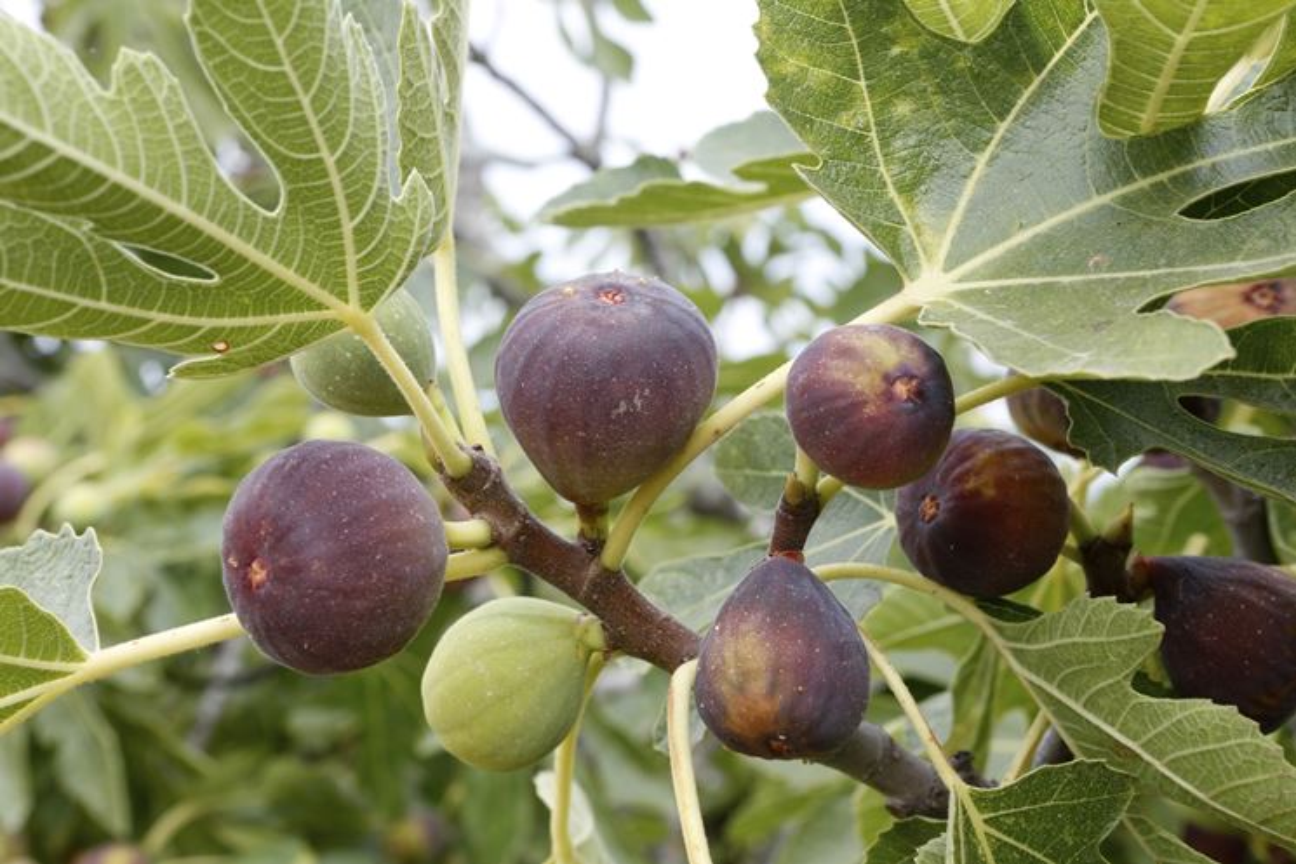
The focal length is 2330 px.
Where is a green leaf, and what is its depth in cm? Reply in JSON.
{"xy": [677, 199], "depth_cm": 69.2}
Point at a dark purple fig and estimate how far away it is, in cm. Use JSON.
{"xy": [333, 557], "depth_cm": 47.9}
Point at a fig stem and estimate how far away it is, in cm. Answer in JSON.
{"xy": [719, 432], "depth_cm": 51.2}
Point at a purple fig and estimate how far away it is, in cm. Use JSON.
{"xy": [781, 666], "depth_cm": 47.5}
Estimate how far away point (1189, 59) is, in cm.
48.2
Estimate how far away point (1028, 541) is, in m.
0.526
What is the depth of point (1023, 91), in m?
0.517
